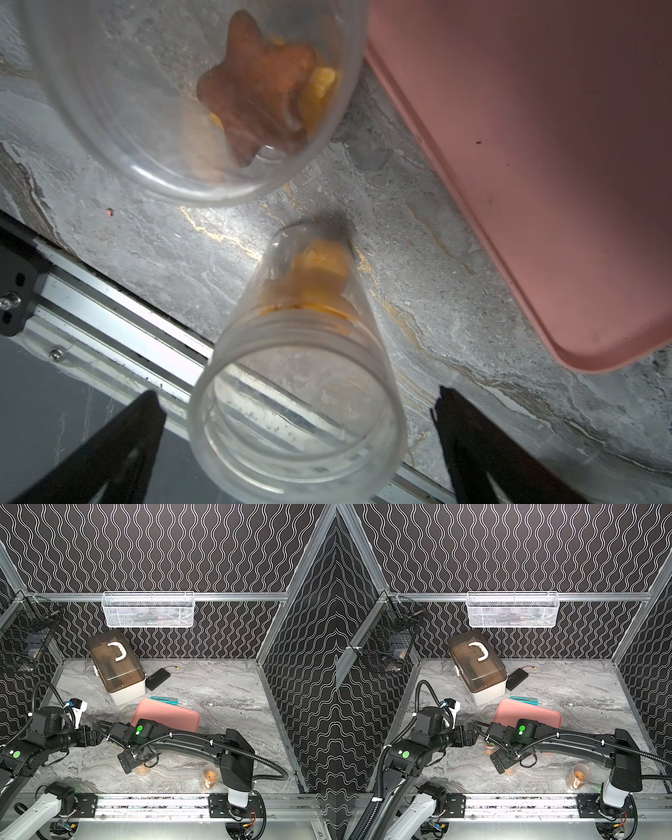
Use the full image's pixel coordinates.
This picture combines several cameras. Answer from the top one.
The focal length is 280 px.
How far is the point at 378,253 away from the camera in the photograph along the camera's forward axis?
0.196 metres

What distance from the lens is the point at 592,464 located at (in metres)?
0.259

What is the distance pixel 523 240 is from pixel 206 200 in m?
0.208

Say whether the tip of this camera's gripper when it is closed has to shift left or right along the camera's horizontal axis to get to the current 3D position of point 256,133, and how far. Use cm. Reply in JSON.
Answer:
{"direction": "left", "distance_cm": 1.9}

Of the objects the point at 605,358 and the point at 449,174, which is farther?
the point at 605,358

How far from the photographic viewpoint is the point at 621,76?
0.172m

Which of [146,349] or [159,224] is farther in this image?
[146,349]

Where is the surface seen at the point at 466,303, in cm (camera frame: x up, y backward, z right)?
(-3.3, -21.1, 9.0)

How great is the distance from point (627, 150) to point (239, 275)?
247mm

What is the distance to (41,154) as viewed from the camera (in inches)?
6.41

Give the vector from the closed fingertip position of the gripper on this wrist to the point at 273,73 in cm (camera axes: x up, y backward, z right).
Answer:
(10.8, -0.1, -1.1)

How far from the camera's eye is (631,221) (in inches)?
7.78

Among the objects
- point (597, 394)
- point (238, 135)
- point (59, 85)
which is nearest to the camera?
point (238, 135)

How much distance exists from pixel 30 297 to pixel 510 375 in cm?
35.7

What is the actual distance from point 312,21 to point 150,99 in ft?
0.345

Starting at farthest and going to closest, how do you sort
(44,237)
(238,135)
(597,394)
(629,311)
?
(597,394) → (629,311) → (44,237) → (238,135)

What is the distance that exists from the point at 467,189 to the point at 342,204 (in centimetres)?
7.7

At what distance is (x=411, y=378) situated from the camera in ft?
0.745

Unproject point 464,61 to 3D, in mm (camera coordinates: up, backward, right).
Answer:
(99, -163, 70)

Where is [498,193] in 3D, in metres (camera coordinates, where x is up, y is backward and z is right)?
(0.034, -0.187, 0.099)

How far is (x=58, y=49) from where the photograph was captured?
147 mm

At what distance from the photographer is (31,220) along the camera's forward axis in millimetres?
174

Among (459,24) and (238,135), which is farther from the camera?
(459,24)

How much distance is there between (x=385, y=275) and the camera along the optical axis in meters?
0.201

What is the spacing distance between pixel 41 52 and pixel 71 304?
158mm

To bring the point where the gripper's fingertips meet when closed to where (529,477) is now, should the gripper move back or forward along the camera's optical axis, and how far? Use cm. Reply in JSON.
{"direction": "back", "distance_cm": 2.8}

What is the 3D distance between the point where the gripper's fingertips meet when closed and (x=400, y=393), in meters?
0.159
